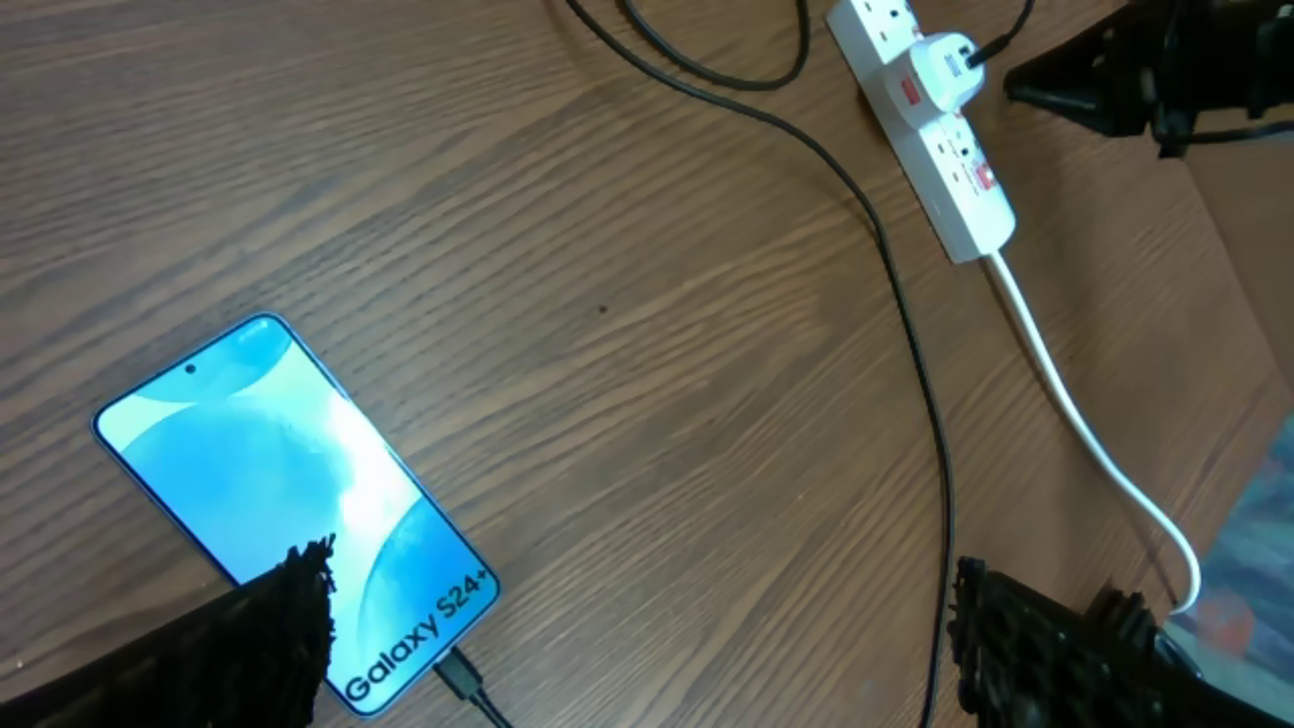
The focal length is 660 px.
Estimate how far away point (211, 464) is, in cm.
24.9
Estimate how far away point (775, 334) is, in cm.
39.4
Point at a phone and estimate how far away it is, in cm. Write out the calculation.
Position in the image: (239, 435)
Edge pixels: (177, 364), (437, 657)
Span in pixels = sqrt((437 - 177)^2 + (657 - 364)^2) = 392 px
Actual span: about 15.6 cm
Depth = focal length * actual span / span in pixels = 660 * 15.6 / 392 = 26.3 cm
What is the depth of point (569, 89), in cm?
35.6
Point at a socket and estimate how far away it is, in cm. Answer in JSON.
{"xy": [963, 185], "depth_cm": 45.7}
